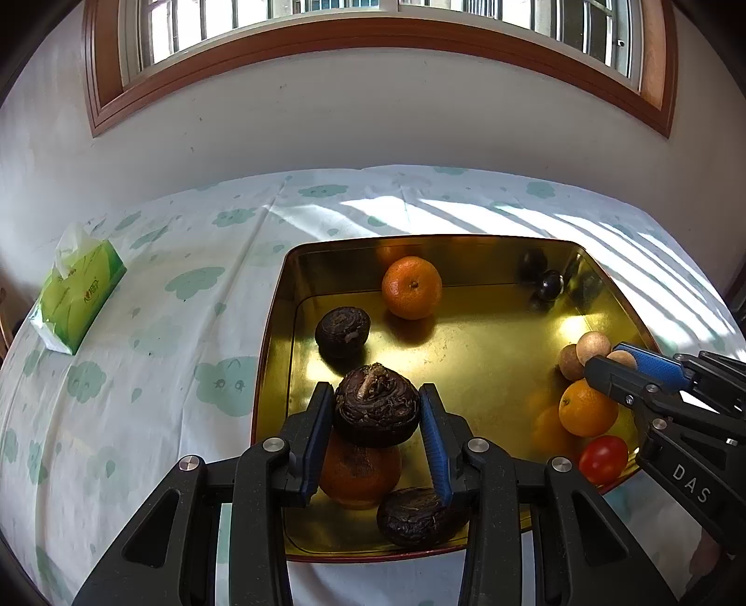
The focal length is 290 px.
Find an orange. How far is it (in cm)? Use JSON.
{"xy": [413, 285], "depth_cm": 17.9}
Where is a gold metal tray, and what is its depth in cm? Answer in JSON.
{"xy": [488, 350], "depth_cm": 18.4}
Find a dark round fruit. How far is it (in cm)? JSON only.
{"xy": [376, 404], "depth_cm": 10.5}
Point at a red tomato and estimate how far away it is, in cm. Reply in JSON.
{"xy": [599, 457], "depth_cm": 10.4}
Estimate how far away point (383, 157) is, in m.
0.512
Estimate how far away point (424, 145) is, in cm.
49.3
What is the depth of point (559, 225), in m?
0.312
